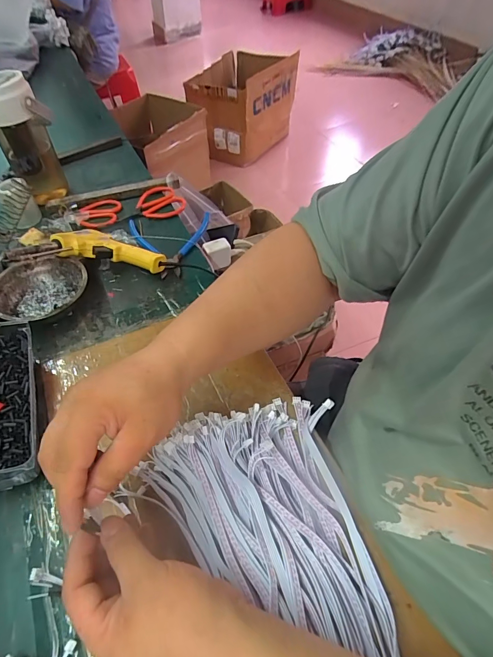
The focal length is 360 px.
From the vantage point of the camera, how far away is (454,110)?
0.923 feet

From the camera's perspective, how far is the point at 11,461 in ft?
1.032

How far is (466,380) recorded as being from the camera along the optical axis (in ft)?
0.876

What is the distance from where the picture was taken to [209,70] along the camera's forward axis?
2015 mm

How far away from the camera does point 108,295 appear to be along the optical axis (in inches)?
19.51

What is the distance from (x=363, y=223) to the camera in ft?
1.085

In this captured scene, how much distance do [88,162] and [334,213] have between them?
59.8cm

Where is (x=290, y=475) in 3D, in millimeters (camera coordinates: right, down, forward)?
(37, 131, 318)

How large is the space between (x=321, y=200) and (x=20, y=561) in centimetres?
44.2

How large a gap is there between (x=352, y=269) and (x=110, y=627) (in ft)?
1.092

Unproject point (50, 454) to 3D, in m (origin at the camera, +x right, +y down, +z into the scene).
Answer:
(-0.130, 0.084, 0.218)

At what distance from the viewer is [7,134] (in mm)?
547

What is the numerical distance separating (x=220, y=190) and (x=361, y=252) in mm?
1166

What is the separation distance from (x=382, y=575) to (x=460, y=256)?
0.254 m

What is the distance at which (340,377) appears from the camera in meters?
0.532

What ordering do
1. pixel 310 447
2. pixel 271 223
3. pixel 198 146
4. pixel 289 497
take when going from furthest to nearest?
pixel 198 146, pixel 271 223, pixel 310 447, pixel 289 497

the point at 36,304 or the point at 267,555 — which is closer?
the point at 267,555

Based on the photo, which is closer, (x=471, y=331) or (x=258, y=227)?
(x=471, y=331)

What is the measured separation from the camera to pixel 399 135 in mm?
2573

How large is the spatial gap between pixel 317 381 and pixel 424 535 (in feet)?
0.913

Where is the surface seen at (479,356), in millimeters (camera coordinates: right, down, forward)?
(147, 20, 258)

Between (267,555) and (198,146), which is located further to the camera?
(198,146)

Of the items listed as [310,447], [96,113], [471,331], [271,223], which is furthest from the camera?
[271,223]
